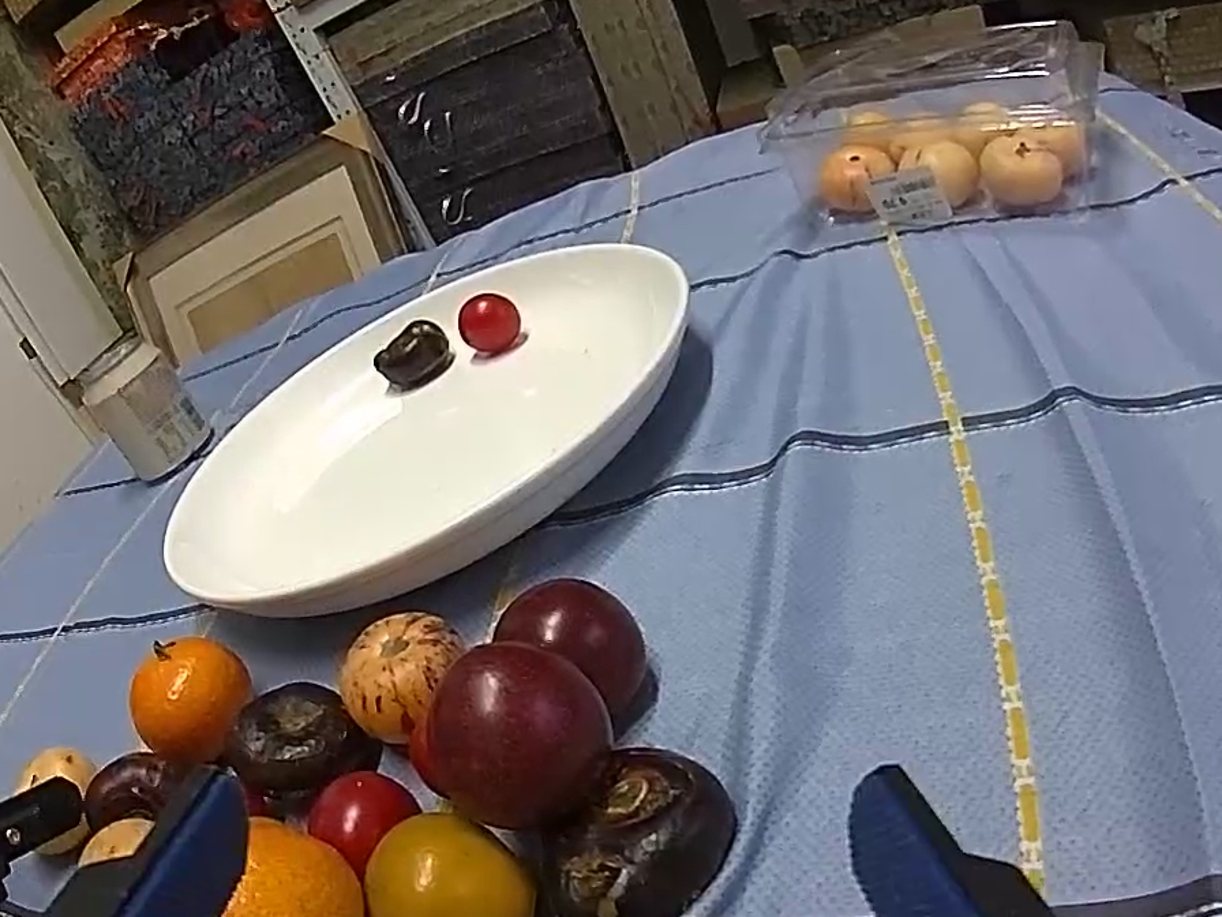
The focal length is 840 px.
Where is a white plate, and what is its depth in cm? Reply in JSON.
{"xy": [351, 490], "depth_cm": 38.2}
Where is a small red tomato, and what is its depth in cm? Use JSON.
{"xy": [487, 318], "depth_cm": 40.8}
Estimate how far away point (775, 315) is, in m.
0.35
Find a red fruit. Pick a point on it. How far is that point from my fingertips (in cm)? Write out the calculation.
Where the fingertips would meet: pixel (553, 785), depth ~ 12.9 cm
Red fruit: pixel (517, 725), depth ~ 17.1 cm
Ahead = object depth - fingertip depth = 17.1 - 12.9 = 4.2 cm
Right of the fingertips ~ -0.7 cm
Down from the fingertips ~ -0.1 cm
Straight-line distance = sqrt(ahead**2 + right**2 + down**2) = sqrt(4.2**2 + (-0.7)**2 + (-0.1)**2) = 4.3 cm
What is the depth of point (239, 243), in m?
1.41
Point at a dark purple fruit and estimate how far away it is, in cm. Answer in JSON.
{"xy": [645, 848], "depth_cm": 16.4}
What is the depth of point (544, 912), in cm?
18.7
